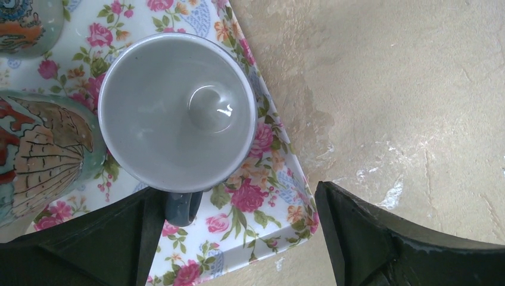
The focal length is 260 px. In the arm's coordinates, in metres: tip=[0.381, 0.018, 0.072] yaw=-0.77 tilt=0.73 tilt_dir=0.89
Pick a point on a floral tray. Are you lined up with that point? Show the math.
Floral tray: at (256, 220)
Where the gripper would land if lowered vertically: (251, 170)
Offset right in the image ≈ 0.004 m
Offset up in the image ≈ -0.042 m
Image right, in the arm's axes = (cos(yaw), sin(yaw)) = (cos(-0.77), sin(-0.77)) = (0.718, -0.696)
Image up, in the arm's axes = (-sin(yaw), cos(yaw)) = (0.696, 0.718)
Move = offset right × image right + offset up × image up = 0.004 × (0.718, -0.696) + (-0.042) × (0.696, 0.718) = (-0.026, -0.033) m
New position = tip + move = (0.381, 0.018) + (-0.026, -0.033) = (0.355, -0.015) m
Distance to move = √((-0.026)² + (-0.033)²) = 0.042 m
Lined up (within 0.02 m)? 0.042 ≥ 0.02, so no
